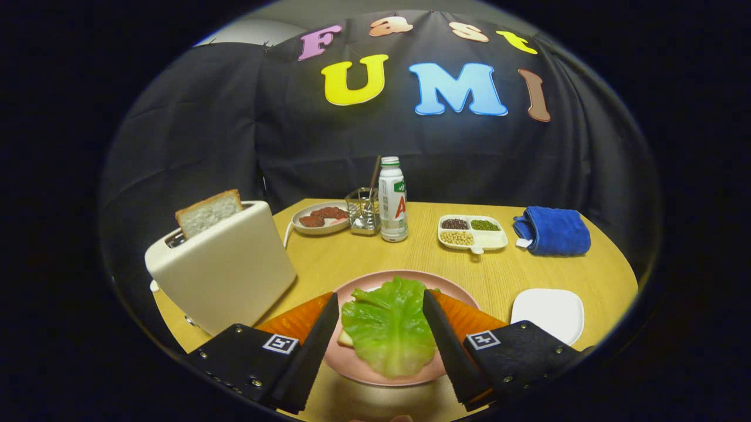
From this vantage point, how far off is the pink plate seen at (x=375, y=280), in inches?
10.9 in
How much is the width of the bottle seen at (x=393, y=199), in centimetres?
5.7 cm
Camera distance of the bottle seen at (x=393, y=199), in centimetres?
37.8 cm
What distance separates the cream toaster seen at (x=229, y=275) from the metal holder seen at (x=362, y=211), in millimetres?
331 mm
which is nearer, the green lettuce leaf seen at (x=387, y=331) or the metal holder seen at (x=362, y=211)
the green lettuce leaf
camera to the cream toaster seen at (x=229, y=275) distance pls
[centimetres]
17.3 cm
